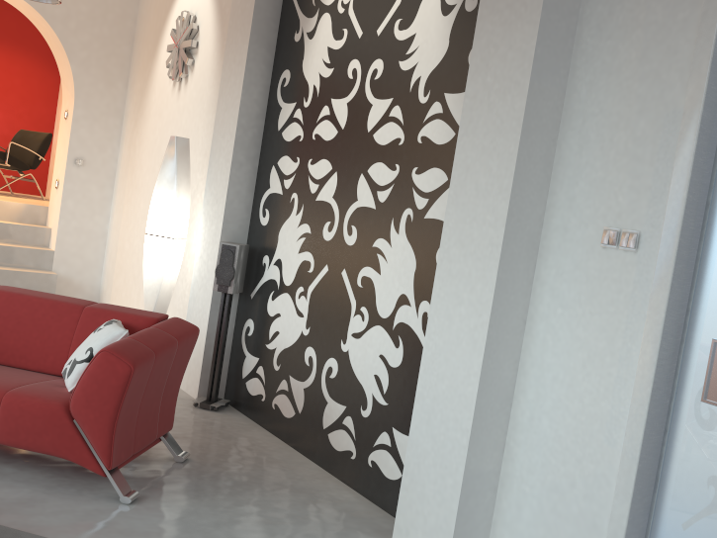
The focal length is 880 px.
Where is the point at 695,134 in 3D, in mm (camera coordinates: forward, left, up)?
(3041, -1153, 462)

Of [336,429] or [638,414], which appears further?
[336,429]

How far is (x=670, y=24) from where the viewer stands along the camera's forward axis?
3.20 m

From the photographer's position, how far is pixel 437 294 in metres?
3.86

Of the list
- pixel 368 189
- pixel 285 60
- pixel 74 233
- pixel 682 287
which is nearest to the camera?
pixel 682 287

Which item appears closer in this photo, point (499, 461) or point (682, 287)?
point (682, 287)

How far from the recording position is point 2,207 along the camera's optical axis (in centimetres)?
872

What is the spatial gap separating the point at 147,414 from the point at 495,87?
2263 millimetres

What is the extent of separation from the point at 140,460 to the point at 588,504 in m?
2.34

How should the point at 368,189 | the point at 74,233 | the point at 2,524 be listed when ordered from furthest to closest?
the point at 74,233
the point at 368,189
the point at 2,524

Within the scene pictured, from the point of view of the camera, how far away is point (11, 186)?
11.1 metres

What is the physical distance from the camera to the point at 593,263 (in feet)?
11.1

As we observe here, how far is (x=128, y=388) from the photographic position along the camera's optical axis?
12.7ft

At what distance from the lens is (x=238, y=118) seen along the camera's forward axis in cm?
586

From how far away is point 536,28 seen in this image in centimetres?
349

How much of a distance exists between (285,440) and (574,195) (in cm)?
258

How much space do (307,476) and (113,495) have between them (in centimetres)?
113

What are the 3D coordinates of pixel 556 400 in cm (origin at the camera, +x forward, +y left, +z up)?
(349, -78, -52)

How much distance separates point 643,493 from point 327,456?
6.89 feet

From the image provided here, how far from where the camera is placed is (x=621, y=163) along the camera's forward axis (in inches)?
131

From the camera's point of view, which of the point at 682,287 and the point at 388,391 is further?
the point at 388,391

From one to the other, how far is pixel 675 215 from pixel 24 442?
9.52 ft

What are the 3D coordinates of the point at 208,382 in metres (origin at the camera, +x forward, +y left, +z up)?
(6.01, 1.04, -0.78)
